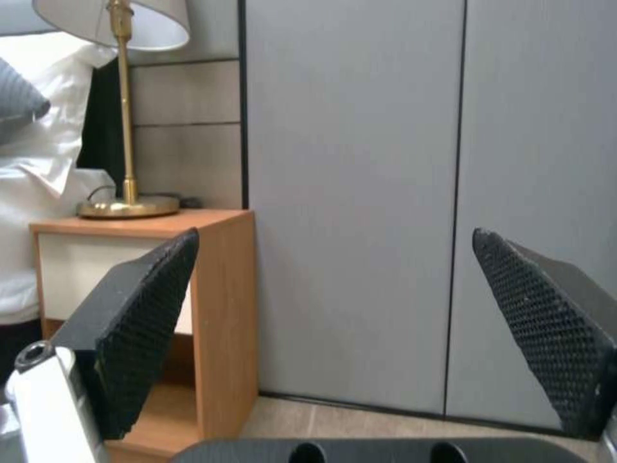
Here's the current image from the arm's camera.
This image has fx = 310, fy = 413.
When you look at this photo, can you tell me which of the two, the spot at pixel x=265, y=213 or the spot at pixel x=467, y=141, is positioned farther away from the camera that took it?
the spot at pixel x=265, y=213

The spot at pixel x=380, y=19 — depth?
715 millimeters

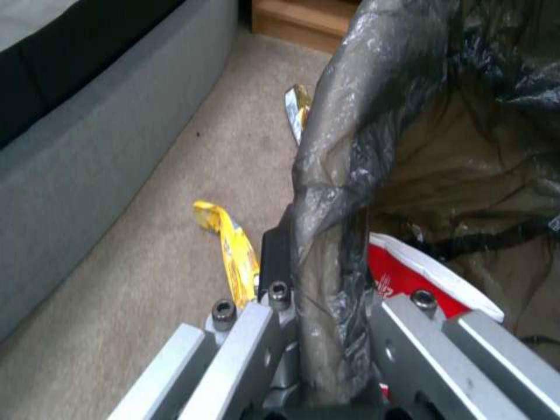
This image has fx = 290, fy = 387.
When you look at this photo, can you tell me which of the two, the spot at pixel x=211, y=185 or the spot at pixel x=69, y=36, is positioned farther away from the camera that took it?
the spot at pixel x=211, y=185

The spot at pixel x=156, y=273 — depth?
492 millimeters

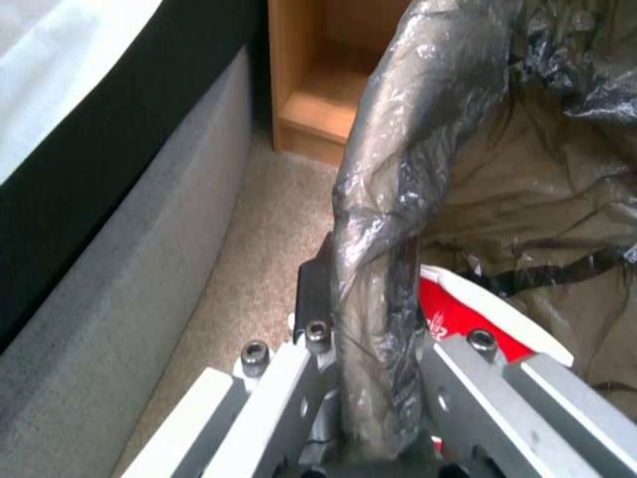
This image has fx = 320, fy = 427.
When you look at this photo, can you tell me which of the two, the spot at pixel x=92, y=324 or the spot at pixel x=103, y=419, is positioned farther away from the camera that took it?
the spot at pixel x=103, y=419

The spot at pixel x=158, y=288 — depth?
375 millimeters

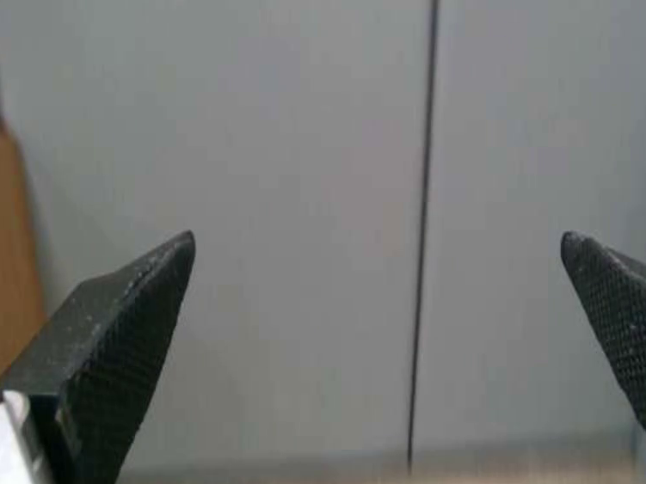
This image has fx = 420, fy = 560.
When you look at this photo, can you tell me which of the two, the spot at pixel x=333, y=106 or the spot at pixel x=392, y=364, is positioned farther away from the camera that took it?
the spot at pixel x=392, y=364

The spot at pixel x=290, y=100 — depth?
493 millimeters

